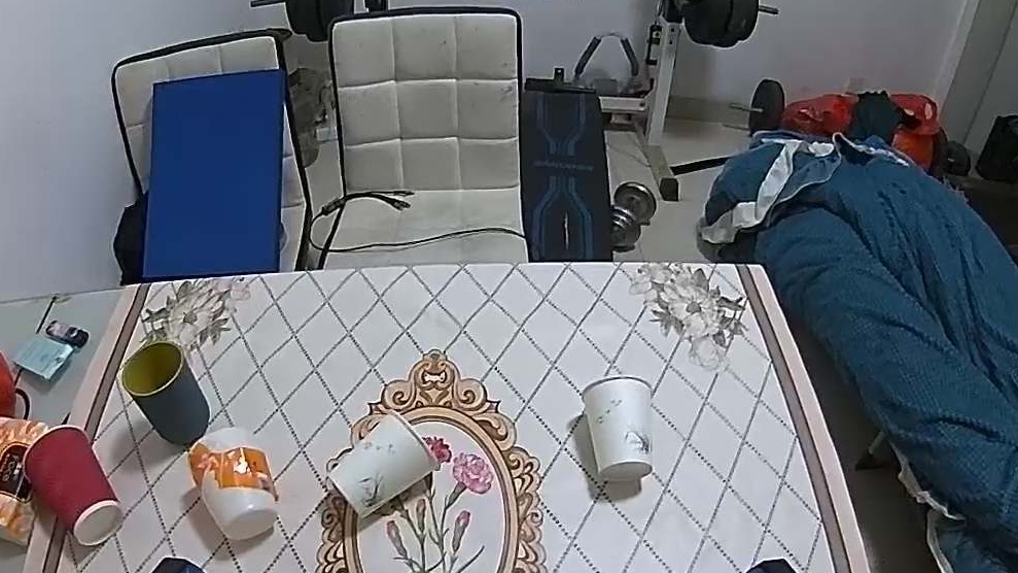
Operator: If the smaller white paper cup @ x=616, y=427 should be pushed away from the white floral paper cup @ x=382, y=476, do the fingers go on its right or left side in the camera image?
Robot: left
Operator: Suppose a robot must pull the orange-and-white cup @ x=235, y=481, not push it, so it ends up further off-centre in the image. Which side of the orange-and-white cup @ x=235, y=481 should the gripper hold, left or right?
Robot: left
